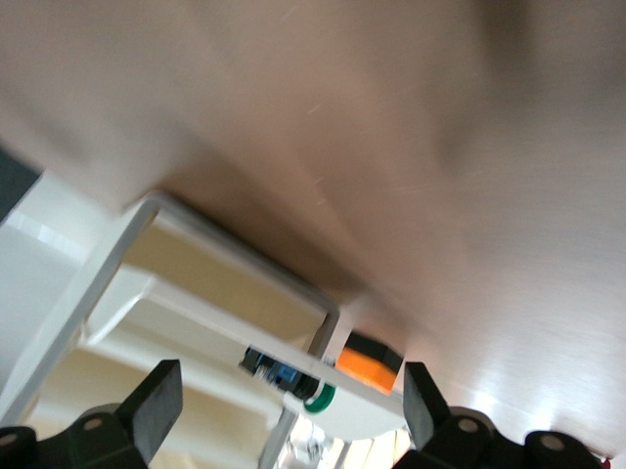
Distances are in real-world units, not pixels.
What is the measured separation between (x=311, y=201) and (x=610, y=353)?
8.12 inches

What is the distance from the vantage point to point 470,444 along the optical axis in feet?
0.317

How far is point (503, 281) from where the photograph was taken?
215mm

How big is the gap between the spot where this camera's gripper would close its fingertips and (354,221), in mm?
109

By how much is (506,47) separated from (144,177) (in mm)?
368

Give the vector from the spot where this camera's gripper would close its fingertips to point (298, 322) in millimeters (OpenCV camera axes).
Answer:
(-12, 48, 333)

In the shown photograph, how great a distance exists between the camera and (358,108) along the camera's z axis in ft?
0.470

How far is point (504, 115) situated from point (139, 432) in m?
0.149

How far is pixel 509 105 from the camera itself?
4.35 inches

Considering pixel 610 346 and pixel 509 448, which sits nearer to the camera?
pixel 509 448

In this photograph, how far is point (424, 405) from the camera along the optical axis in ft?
0.389

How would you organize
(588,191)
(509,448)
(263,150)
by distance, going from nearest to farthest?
(509,448) < (588,191) < (263,150)

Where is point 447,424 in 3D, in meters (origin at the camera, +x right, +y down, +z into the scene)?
(0.037, 0.052, 0.106)

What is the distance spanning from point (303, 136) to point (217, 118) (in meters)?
0.056

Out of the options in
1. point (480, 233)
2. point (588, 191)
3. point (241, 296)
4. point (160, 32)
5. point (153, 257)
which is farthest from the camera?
point (241, 296)

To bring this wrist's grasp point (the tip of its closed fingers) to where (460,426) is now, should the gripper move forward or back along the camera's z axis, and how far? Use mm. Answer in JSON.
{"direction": "back", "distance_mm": 61}

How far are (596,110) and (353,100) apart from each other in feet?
0.245

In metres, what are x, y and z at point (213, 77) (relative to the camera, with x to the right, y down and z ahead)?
(-0.046, -0.073, 0.170)

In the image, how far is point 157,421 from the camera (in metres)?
0.129

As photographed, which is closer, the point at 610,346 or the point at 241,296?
the point at 610,346

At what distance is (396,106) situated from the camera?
0.133 m

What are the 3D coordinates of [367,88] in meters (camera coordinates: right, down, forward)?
(0.018, -0.052, 0.132)

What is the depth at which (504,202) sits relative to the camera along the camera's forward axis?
0.152 m

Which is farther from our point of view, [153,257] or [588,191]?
[153,257]

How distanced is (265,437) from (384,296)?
0.269m

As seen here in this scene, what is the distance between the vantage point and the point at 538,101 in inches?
4.13

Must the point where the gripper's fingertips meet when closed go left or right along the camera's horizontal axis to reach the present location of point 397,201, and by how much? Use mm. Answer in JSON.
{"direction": "right", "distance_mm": 51}
